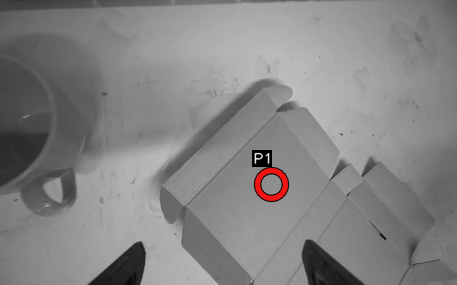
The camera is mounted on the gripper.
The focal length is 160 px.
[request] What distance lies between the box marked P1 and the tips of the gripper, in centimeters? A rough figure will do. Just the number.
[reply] 18
